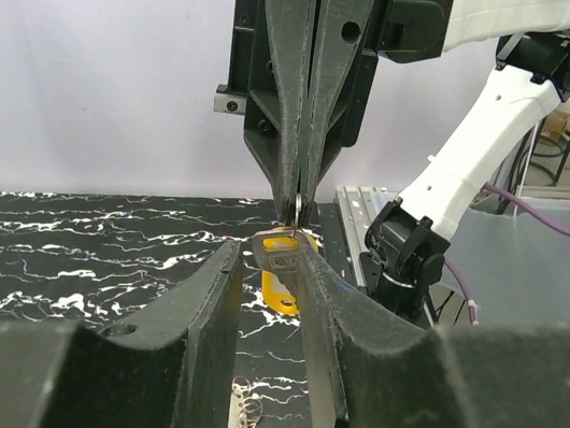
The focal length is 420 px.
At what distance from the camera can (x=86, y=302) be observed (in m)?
0.547

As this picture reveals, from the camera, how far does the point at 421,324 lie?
1.802 ft

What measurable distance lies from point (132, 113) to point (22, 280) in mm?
309

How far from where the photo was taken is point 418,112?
727 millimetres

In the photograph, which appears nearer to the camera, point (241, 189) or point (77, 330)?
point (77, 330)

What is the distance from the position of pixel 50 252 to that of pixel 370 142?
558 mm

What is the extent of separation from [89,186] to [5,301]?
29.4cm

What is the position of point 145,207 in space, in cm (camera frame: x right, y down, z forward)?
(-24.4, -1.2, 73.1)

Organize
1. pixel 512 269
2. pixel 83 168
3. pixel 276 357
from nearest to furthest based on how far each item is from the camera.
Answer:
pixel 276 357, pixel 512 269, pixel 83 168

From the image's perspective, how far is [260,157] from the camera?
19.6 centimetres

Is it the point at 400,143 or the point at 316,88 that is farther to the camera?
the point at 400,143

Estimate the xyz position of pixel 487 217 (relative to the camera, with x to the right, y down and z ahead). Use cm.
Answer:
(36.8, 0.6, 77.1)

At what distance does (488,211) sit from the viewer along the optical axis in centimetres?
78.6

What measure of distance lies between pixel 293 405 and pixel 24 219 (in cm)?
53.4

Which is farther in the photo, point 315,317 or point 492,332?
point 315,317

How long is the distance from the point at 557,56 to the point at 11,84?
0.762m

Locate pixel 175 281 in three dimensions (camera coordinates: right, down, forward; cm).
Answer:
(-15.3, 9.4, 59.0)

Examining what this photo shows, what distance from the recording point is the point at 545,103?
434mm

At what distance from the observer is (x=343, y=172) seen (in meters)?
0.798

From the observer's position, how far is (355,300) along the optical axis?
92mm

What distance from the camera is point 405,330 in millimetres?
72

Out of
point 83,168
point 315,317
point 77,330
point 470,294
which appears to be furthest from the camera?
point 83,168

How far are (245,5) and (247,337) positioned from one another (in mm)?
415
